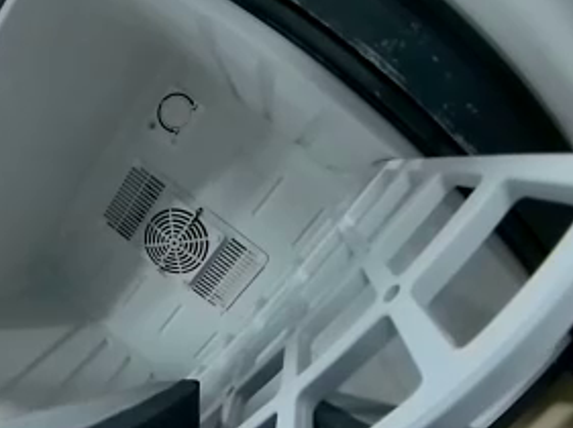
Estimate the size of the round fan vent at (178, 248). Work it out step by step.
Physical span ≈ 8.3 cm
Opposite edges: (167, 208), (186, 273)
Span in pixels = √((186 − 167)² + (273 − 208)²) = 68 px
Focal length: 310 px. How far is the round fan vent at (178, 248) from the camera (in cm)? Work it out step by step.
Depth = focal length × physical span ÷ span in pixels = 310 × 8.3 ÷ 68 = 37.8 cm
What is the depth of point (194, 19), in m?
0.144
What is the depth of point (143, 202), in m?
0.365
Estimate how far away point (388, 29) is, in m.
0.072
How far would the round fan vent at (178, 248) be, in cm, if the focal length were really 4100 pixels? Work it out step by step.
Depth = focal length × physical span ÷ span in pixels = 4100 × 8.3 ÷ 68 = 500.4 cm
